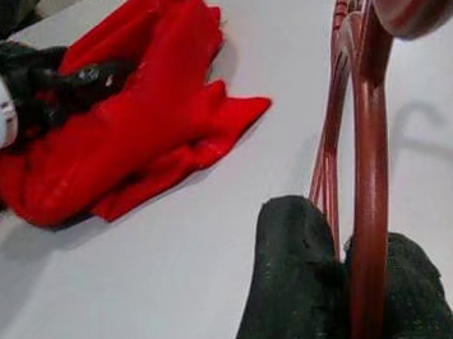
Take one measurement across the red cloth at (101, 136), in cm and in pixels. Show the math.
True span ~ 19.3 cm
Opposite edges: (12, 208), (221, 41)
Span in pixels = sqrt((221 - 12)**2 + (208 - 41)**2) = 268 px
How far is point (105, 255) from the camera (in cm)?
28.1
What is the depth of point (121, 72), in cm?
36.7
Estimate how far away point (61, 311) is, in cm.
26.5
